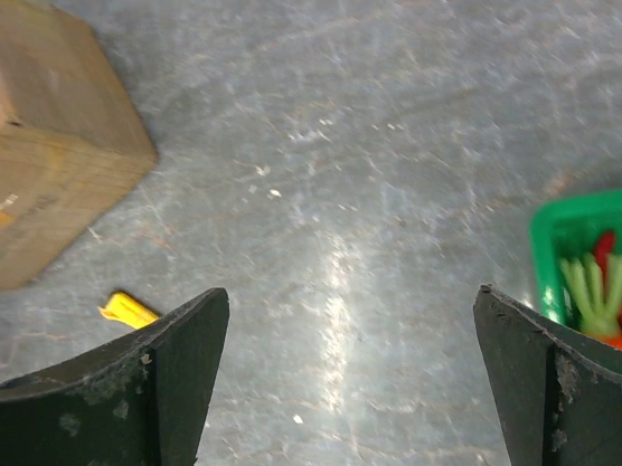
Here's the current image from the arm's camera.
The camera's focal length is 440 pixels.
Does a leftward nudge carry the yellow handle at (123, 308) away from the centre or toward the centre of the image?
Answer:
away from the centre
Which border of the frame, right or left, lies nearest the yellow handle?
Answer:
left
